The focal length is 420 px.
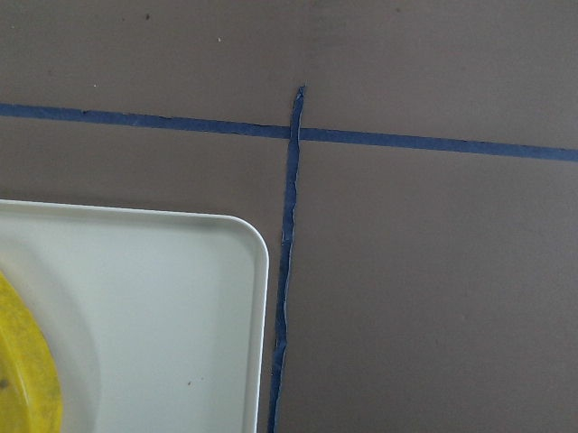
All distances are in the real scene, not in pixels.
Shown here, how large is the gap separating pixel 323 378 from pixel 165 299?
13.4cm

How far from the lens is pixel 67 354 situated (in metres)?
0.313

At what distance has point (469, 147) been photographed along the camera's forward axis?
1.114ft

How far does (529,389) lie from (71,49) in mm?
449

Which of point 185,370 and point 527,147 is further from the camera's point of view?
point 527,147

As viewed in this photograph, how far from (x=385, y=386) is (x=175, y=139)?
0.251 m

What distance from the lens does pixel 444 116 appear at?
0.341 m

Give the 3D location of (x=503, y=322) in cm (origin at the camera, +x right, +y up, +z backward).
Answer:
(16.8, -8.2, -32.9)

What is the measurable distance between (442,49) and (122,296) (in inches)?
12.70

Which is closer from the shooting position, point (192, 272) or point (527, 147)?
point (192, 272)

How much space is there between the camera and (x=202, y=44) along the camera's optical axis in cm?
33.8

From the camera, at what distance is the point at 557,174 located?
341 millimetres

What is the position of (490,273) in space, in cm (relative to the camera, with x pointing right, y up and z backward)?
(15.9, -4.4, -33.2)

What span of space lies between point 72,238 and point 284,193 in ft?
0.543

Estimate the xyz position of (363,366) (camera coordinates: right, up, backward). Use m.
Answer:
(0.057, -0.113, -0.322)

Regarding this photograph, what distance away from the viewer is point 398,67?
0.343 meters

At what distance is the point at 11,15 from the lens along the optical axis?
1.096ft

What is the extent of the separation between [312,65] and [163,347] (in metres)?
0.250

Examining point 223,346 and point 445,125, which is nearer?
point 223,346

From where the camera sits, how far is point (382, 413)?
32.0cm

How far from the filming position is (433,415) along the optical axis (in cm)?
32.1
